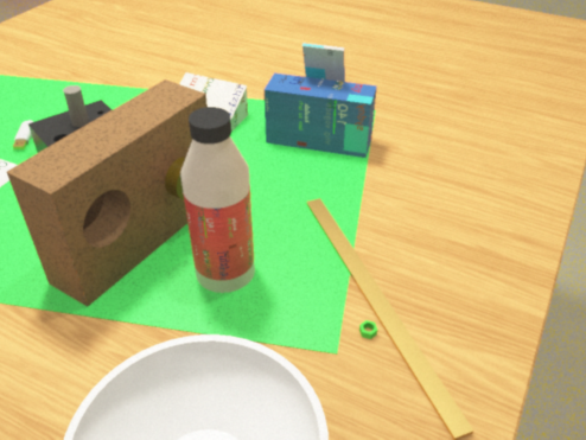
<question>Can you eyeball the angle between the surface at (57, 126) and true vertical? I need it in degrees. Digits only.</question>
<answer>90</answer>
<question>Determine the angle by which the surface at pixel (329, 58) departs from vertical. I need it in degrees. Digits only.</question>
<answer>21</answer>
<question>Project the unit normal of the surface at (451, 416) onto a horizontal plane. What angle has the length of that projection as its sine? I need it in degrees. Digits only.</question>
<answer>1</answer>
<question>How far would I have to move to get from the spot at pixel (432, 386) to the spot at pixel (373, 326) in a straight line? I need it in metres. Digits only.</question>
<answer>0.07</answer>
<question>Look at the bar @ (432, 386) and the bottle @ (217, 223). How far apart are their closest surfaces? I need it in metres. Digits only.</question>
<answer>0.08</answer>
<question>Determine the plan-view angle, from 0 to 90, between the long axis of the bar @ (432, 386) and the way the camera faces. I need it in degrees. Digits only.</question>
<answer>21</answer>
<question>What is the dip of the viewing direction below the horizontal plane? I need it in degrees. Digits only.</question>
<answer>41</answer>
